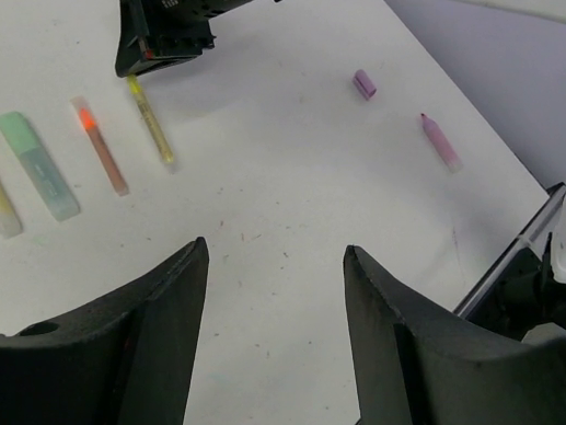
Pixel 201,45 has a depth from the camera of 0.410 meters.
From where the picture was taken, pixel 1,356 is about 0.049 meters away.
For pixel 189,8 versus pixel 532,54, the deeper object is pixel 532,54.
